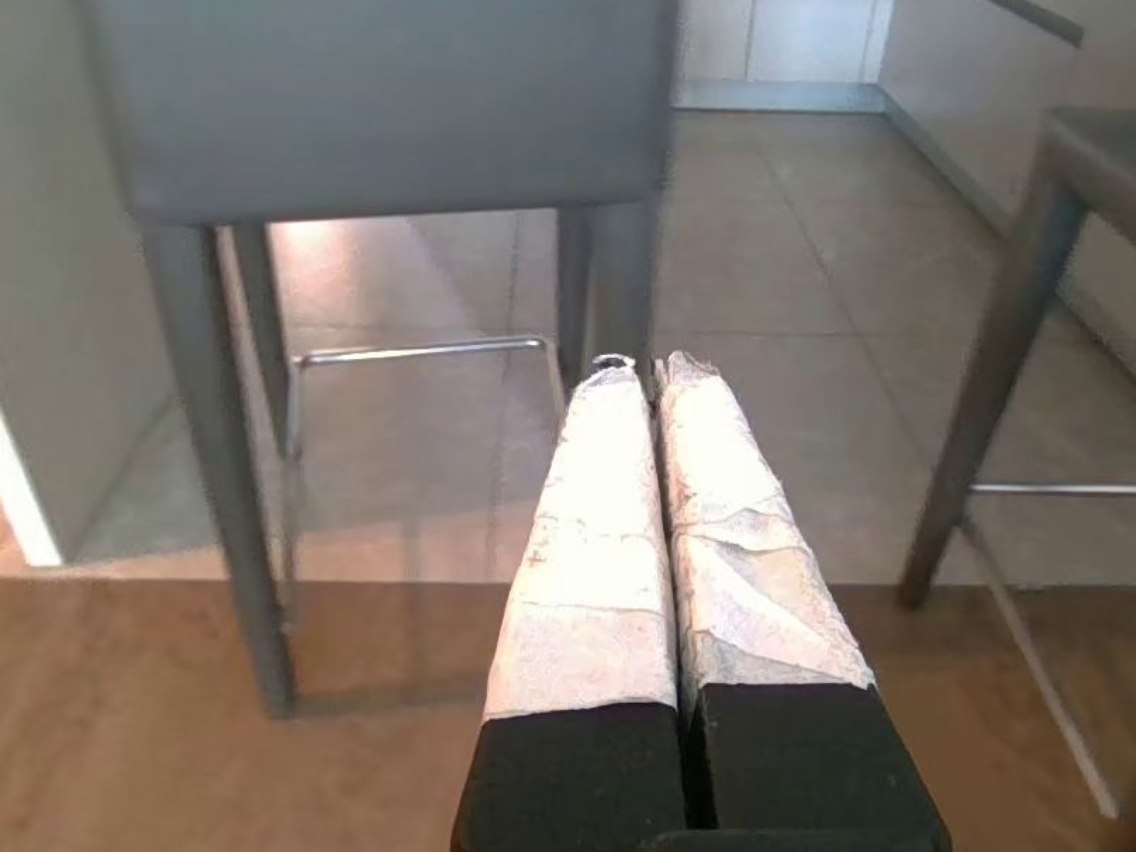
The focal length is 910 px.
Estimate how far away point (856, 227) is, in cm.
187.7
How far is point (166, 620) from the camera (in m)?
0.999
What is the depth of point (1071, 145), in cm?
68.3
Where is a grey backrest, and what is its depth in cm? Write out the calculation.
Pixel: (361, 69)
Edge pixels: (99, 73), (673, 73)
Size in the image = 673 − 99 = 574 px
Real size ≈ 35.3 cm
Distance = focal length × real size / size in the image = 910 × 35.3 / 574 = 56.0 cm
